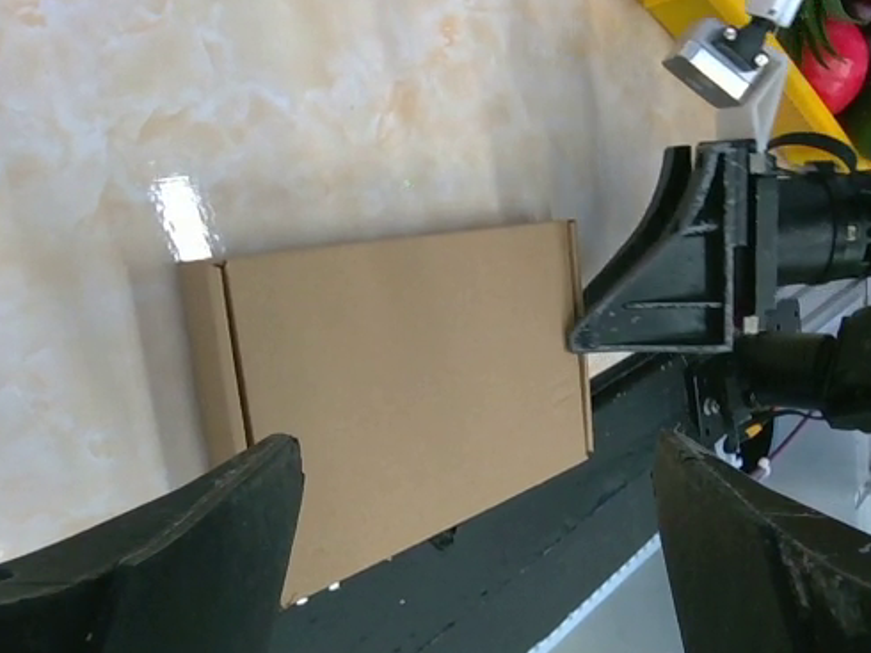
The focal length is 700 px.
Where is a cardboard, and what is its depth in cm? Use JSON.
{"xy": [411, 358], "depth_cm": 29.8}
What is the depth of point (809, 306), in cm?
68.1
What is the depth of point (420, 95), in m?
0.329
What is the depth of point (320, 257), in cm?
26.2
